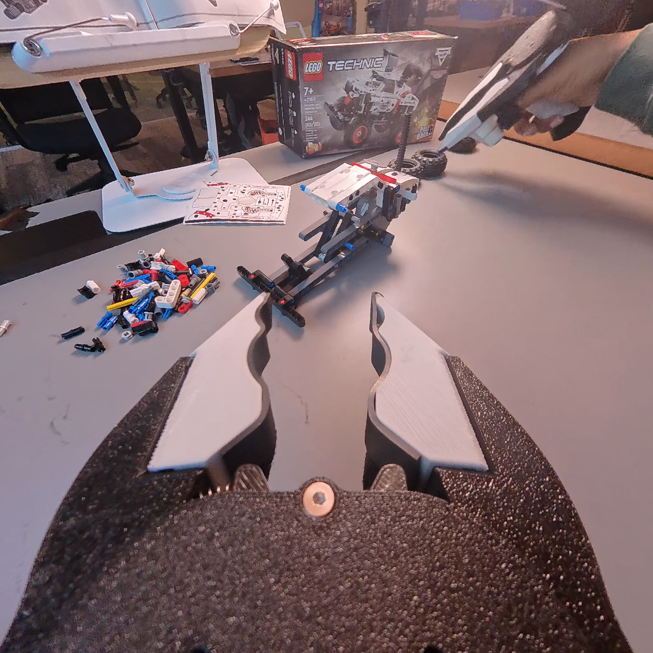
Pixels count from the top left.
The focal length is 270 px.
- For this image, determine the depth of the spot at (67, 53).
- 0.24 meters
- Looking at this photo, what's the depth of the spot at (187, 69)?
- 1.32 meters
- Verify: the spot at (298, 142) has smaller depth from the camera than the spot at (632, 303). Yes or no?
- no
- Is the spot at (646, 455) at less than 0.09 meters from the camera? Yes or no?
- no
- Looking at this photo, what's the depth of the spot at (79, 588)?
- 0.04 meters
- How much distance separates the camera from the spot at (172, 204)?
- 0.38 meters
